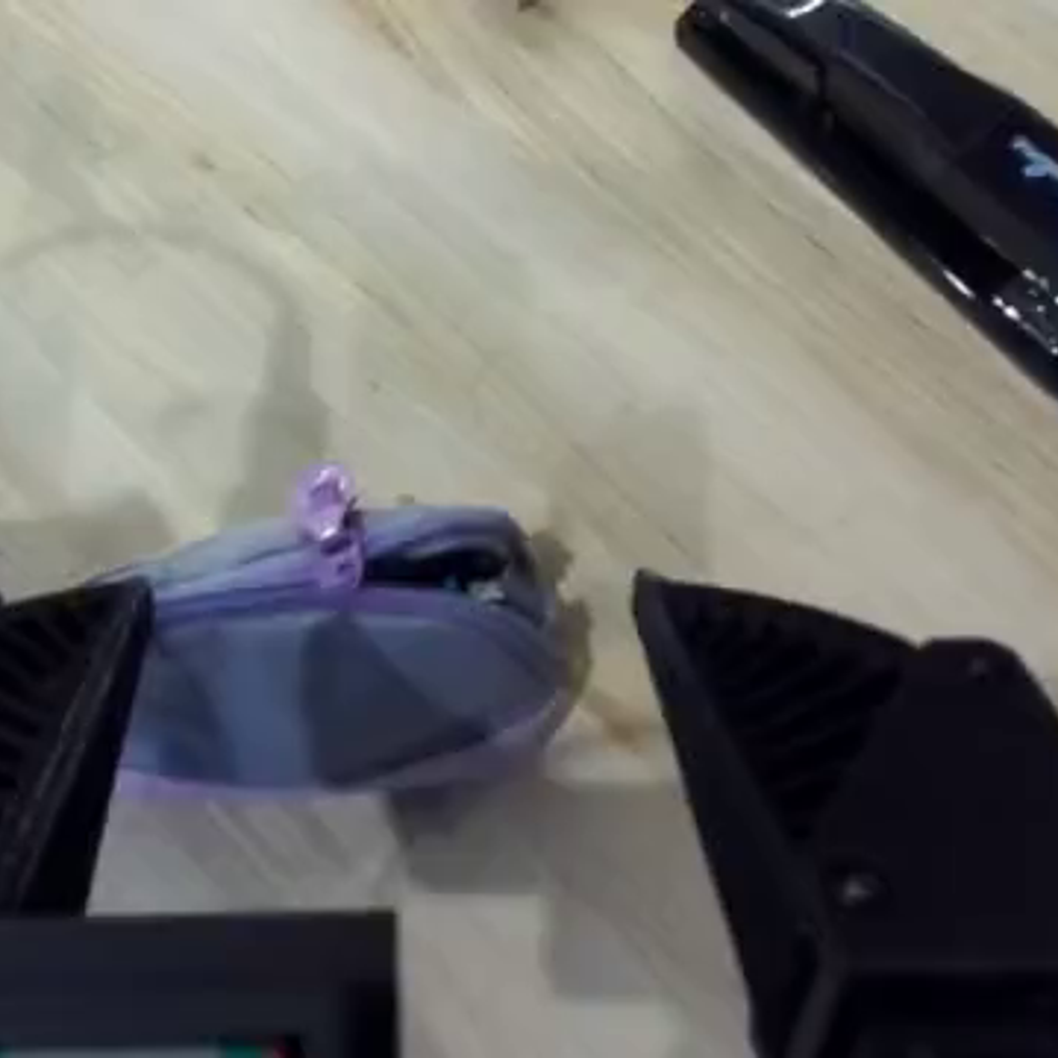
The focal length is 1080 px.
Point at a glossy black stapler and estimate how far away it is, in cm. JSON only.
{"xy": [941, 177], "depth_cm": 31.8}
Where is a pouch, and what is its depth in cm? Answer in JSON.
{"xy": [342, 662], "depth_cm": 29.8}
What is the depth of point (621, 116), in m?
0.391
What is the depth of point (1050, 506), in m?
0.334
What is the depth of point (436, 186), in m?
0.405
